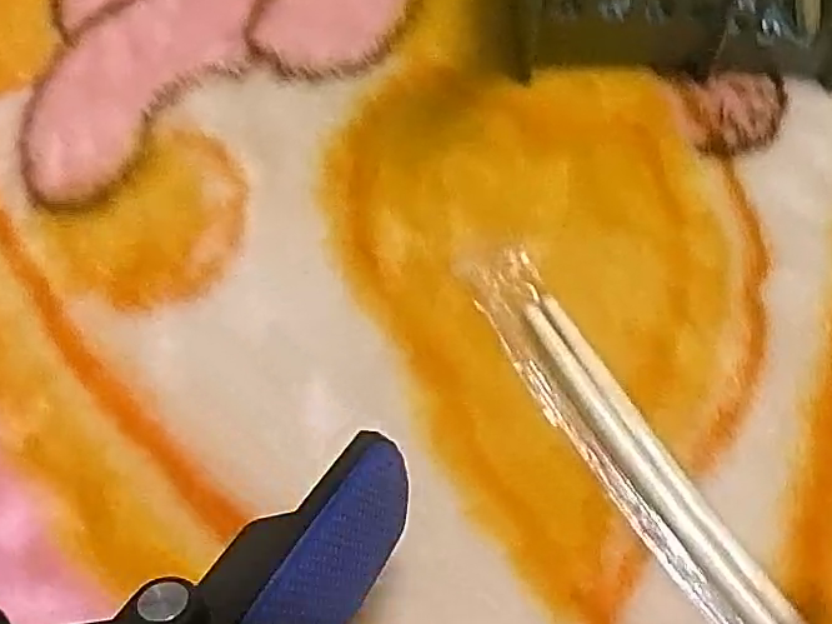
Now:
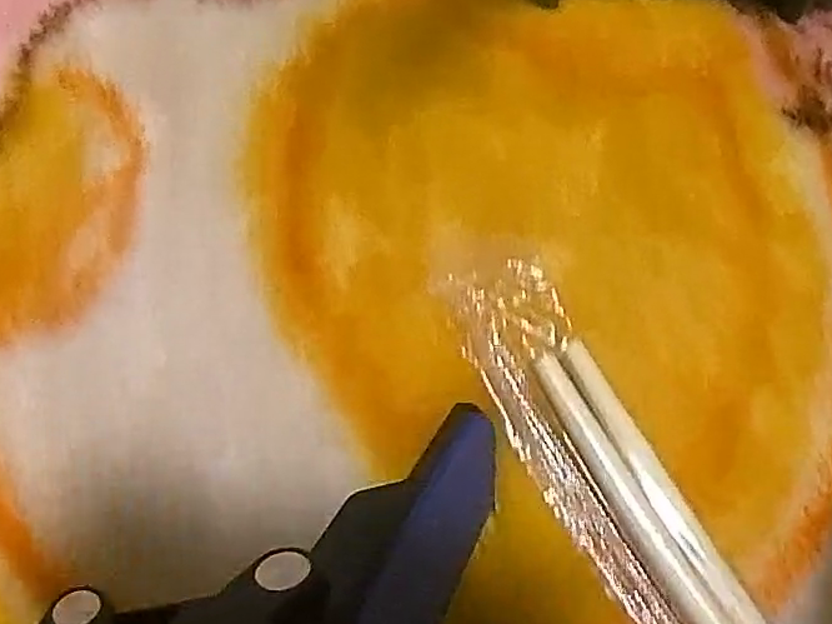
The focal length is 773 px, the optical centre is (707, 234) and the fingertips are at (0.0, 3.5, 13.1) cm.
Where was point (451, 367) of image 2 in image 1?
[472, 318]
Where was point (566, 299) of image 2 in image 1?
[545, 274]
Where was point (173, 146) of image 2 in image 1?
[268, 181]
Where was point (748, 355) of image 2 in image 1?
[673, 309]
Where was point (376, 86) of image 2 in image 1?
[409, 139]
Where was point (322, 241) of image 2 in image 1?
[379, 241]
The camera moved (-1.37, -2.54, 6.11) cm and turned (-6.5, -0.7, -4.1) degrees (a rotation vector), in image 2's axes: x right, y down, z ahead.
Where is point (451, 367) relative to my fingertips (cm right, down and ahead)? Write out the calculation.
Same point in image 1: (472, 318)
Lens distortion: small
With the camera's turn undone = (472, 318) rotated by (6.5, 0.7, 4.1) degrees = (481, 213)
Disparity in y = 213 - 367 = -154 px
Pixels from centre = 213 - 234 = -21 px
Depth = (focal length · move down - pixels from centre · move ahead) / disparity = (773 · (-2.54) - (-21) · 6.11) / (-154) = (-1963.42 - (-128.31)) / (-154) = -1835.11 / (-154) = 11.9 cm
Right of the camera ≈ -4.1 cm
Down from the camera ≈ 2.1 cm
From the fingertips = (right, down, depth) - fingertips = (-4.1, 2.1, 11.9) - (0.0, 3.5, 13.1) = (-4.1, -1.4, -1.2) cm
Is that point where the fingertips would close? maybe
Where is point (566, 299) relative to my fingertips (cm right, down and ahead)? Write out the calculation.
Same point in image 1: (545, 274)
Lens distortion: small
With the camera's turn undone = (545, 274) rotated by (6.5, 0.7, 4.1) degrees = (555, 175)
Disparity in y = 175 - 299 = -124 px
Pixels from centre = 175 - 234 = -59 px
Depth = (focal length · move down - pixels from centre · move ahead) / disparity = (773 · (-2.54) - (-59) · 6.11) / (-124) = (-1963.42 - (-360.49)) / (-124) = -1602.93 / (-124) = 12.9 cm
Right of the camera = (x - centre x) · depth / focal length = (566 - 707) · 12.9 / 773 = -2.4 cm
Down from the camera = (y - centre y) · depth / focal length = (299 - 234) · 12.9 / 773 = 1.1 cm
From the fingertips = (right, down, depth) - fingertips = (-2.4, 1.1, 12.9) - (0.0, 3.5, 13.1) = (-2.4, -2.4, -0.2) cm
Is that point where the fingertips would close? no
